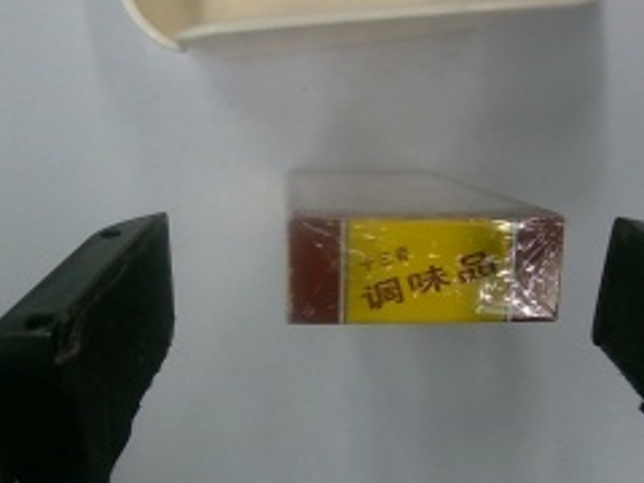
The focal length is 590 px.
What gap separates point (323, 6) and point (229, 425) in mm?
180

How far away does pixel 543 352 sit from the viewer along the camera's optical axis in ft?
0.853

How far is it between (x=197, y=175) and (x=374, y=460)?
0.148 metres

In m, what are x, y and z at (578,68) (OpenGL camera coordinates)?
(0.106, 0.072, -0.238)

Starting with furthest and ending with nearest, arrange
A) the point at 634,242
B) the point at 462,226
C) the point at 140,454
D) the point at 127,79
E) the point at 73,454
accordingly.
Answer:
the point at 140,454
the point at 127,79
the point at 462,226
the point at 634,242
the point at 73,454

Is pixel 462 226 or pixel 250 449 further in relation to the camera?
pixel 250 449

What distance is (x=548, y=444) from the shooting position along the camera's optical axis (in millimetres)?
269

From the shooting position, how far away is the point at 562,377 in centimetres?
26.3

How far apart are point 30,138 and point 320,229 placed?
164mm

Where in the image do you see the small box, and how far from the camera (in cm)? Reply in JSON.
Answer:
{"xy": [427, 266], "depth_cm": 12.3}

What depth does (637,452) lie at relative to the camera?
0.893 ft

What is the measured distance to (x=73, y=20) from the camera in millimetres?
223

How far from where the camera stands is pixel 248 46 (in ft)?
0.751

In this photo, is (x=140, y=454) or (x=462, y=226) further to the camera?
(x=140, y=454)

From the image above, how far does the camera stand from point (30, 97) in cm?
22.8

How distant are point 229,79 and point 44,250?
0.103 m

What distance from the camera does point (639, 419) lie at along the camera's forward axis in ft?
0.883

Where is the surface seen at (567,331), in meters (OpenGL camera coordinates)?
(0.109, -0.040, -0.259)
